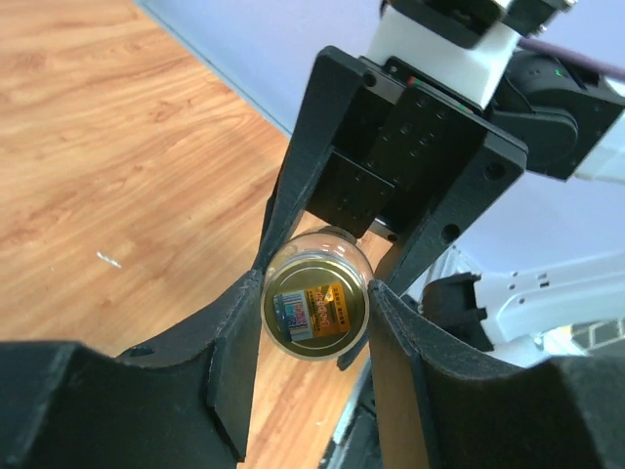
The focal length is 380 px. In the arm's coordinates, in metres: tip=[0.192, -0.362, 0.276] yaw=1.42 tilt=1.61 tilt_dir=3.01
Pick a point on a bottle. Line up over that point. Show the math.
Bottle: at (314, 304)
Where the gripper would land: (316, 285)
Offset right in the picture ≈ -0.003 m
Offset up in the picture ≈ -0.012 m
Picture right, in the arm's axes = (cos(yaw), sin(yaw)) = (cos(1.42), sin(1.42)) = (0.150, 0.989)
Picture up, in the arm's axes = (-sin(yaw), cos(yaw)) = (-0.989, 0.150)
Move = offset right × picture right + offset up × picture up = -0.003 × (0.150, 0.989) + (-0.012) × (-0.989, 0.150) = (0.011, -0.005) m
Goal = tip + move = (0.192, -0.362) + (0.011, -0.005) = (0.203, -0.367) m
Length of the move = √(0.011² + (-0.005)²) = 0.012 m
Lined up before moving (within 0.02 m)? 0.012 < 0.02, so yes
